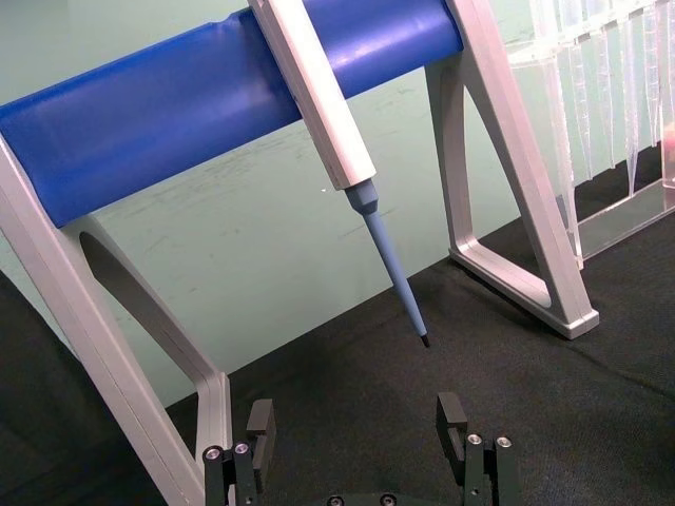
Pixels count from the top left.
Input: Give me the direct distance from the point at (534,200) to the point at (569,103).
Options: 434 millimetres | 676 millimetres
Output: 676 millimetres
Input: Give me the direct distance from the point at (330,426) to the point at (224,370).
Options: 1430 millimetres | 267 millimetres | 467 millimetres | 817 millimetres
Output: 467 millimetres
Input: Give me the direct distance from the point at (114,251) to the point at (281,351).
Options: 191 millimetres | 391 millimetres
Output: 191 millimetres
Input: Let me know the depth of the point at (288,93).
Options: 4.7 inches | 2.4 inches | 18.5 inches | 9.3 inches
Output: 9.3 inches
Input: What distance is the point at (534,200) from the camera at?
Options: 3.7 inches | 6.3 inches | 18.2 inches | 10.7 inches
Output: 10.7 inches
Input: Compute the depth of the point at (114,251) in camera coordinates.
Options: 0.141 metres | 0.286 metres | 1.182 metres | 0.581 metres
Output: 0.286 metres
